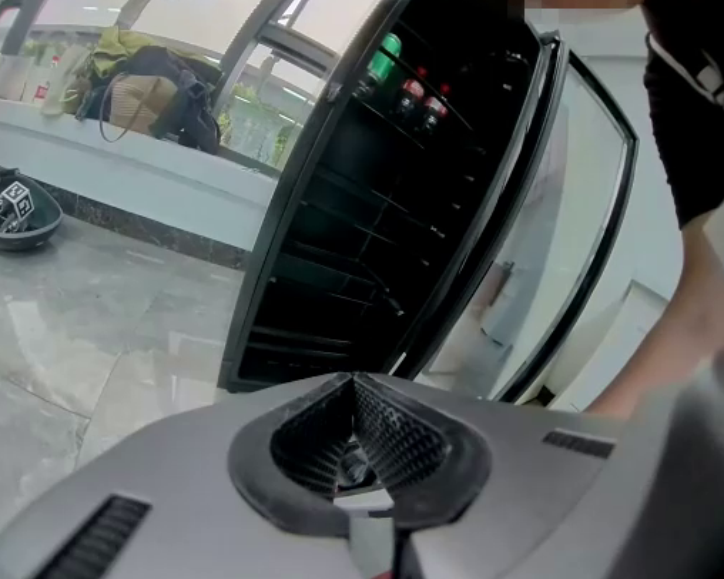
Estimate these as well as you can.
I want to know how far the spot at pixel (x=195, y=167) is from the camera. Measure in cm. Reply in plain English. Measured from the camera, the spot at pixel (x=195, y=167) is 56.0 cm away.
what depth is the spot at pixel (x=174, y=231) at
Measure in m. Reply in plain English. In this image, the depth of the spot at pixel (x=174, y=231) is roughly 0.634 m.
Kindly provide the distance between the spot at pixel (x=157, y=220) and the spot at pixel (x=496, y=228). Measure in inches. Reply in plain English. Straight-line distance, the spot at pixel (x=157, y=220) to the spot at pixel (x=496, y=228): 41.5 in.
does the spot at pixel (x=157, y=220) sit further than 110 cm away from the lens No.
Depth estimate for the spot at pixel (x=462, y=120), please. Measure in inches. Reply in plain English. The camera is separated from the spot at pixel (x=462, y=120) by 16.4 in.
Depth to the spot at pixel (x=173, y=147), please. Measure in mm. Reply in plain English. The distance between the lens and the spot at pixel (x=173, y=147) is 492 mm.
